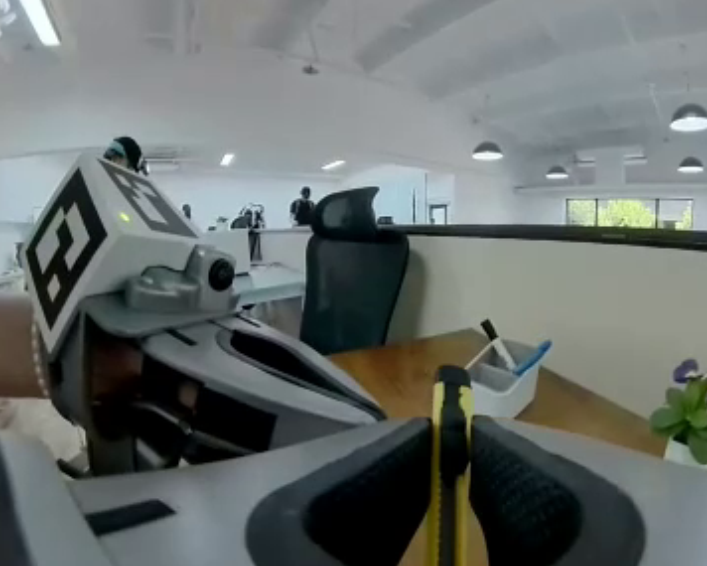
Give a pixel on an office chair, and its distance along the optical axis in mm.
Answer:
(358, 288), 1000 mm

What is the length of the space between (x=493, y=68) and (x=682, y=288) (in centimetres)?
472.8

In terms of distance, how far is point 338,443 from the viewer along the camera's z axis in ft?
0.29

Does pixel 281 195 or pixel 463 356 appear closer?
pixel 463 356

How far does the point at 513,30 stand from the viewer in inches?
103.99

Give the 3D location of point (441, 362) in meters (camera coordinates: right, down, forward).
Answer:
(0.183, 0.174, 0.618)

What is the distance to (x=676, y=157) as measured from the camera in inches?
117.11

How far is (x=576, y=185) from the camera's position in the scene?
13.917 feet

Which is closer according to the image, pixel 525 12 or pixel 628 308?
pixel 628 308

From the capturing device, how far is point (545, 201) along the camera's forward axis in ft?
15.50

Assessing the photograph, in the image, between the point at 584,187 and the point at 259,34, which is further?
the point at 584,187

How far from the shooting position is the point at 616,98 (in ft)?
9.88

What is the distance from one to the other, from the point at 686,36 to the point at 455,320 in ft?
14.78

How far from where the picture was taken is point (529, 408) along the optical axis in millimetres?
405

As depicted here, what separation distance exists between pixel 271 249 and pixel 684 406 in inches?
98.28

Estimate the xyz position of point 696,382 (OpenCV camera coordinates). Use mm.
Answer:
(321, 108, 162)

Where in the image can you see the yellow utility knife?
[447, 563]

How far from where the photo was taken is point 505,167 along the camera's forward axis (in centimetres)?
501.7

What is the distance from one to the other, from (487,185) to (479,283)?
5.23 m
